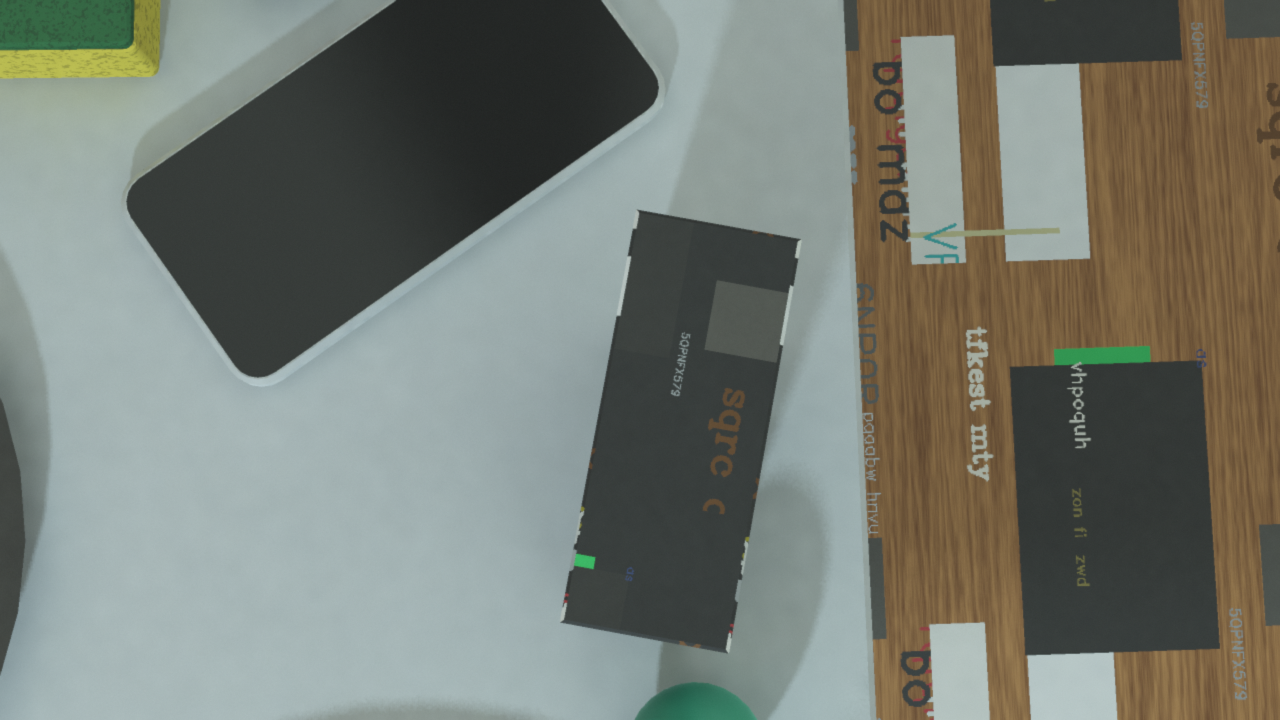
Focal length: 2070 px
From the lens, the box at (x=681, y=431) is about 44.0 centimeters away.
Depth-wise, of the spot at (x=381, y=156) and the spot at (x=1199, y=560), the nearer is the spot at (x=381, y=156).
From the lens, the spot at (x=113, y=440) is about 61.7 centimeters away.
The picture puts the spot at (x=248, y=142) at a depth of 61.9 centimeters.
